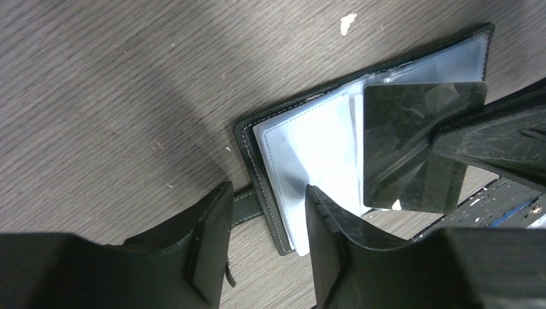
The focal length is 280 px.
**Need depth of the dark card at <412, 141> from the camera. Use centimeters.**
approximately 15.1 centimeters

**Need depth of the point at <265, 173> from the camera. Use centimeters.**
approximately 15.2 centimeters

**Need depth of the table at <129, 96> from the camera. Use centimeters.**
approximately 11.5 centimeters

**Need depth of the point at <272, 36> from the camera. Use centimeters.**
approximately 12.3 centimeters

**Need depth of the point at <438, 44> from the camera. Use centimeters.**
approximately 15.4 centimeters

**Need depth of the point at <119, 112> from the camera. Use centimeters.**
approximately 11.7 centimeters

